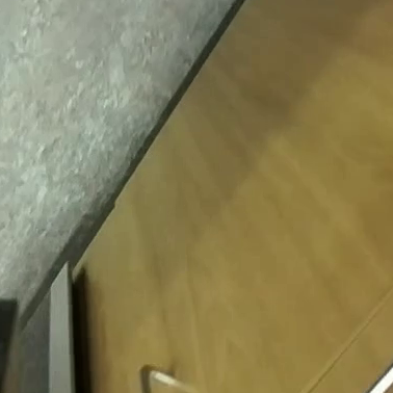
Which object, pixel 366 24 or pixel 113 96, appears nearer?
pixel 366 24

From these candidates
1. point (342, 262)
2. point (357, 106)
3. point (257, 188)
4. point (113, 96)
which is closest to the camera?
point (342, 262)

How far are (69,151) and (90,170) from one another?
0.042m

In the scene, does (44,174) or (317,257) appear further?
(44,174)

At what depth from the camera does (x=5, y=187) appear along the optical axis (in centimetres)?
110.9

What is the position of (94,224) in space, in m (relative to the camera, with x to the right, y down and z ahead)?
(-0.154, 0.042, 1.146)

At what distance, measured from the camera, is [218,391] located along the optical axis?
0.530 m

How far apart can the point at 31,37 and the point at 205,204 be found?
450 millimetres

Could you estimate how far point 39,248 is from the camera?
3.782 feet

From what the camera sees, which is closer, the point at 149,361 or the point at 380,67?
the point at 380,67

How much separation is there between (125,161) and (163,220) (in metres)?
0.335

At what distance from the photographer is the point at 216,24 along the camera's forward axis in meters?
1.072

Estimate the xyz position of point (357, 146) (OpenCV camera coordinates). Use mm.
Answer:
(106, -33, 541)

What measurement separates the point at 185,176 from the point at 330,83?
23.0 cm

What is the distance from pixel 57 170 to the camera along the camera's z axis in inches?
43.73

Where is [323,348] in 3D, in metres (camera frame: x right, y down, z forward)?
(0.071, 0.088, 0.454)

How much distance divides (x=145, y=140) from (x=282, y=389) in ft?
2.267

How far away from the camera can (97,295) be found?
0.874m

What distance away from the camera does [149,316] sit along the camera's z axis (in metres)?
0.704

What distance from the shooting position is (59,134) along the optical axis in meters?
1.092

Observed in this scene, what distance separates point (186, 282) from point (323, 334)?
0.224m

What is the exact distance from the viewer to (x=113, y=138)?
43.59 inches

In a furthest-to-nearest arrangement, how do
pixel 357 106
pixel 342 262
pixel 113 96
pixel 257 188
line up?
pixel 113 96 > pixel 257 188 > pixel 357 106 > pixel 342 262
